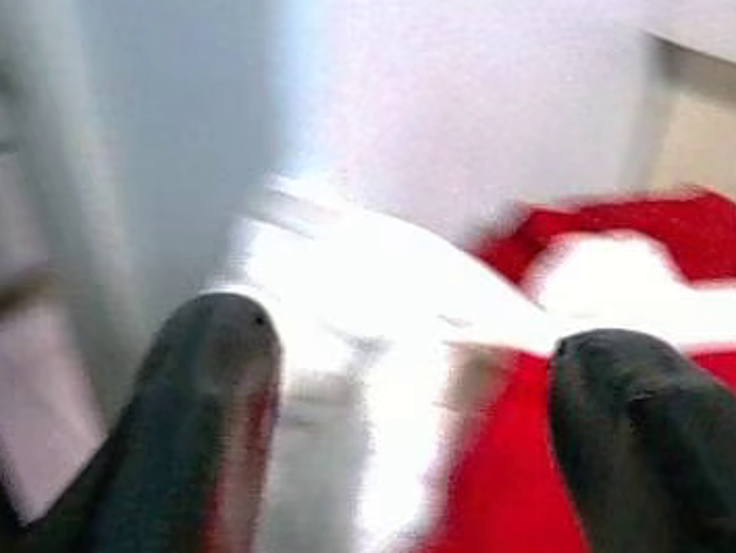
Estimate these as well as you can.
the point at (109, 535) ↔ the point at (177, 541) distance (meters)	0.005
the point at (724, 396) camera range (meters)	0.077
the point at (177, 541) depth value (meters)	0.060
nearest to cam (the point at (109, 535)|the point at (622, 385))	point at (109, 535)
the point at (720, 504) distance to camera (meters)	0.066
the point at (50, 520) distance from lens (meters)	0.062
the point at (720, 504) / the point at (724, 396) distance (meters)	0.014
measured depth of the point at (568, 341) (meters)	0.099
